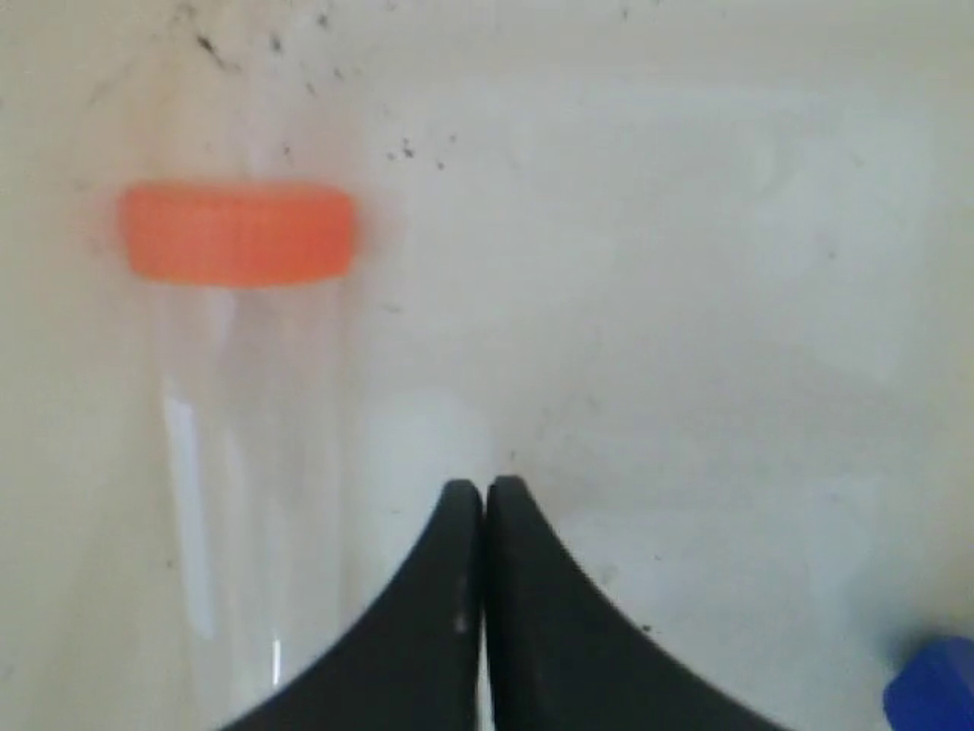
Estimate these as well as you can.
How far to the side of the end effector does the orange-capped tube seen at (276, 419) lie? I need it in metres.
Left 0.039 meters
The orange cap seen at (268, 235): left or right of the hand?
Left
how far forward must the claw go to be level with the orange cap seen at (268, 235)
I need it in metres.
0.012 meters
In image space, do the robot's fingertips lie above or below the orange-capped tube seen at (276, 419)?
Below
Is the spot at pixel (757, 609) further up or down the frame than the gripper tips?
Down
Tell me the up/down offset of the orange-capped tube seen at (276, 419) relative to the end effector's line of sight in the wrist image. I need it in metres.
Up 0.006 meters
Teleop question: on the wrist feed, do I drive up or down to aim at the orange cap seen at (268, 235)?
Up
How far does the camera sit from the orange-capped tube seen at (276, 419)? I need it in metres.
0.144 meters
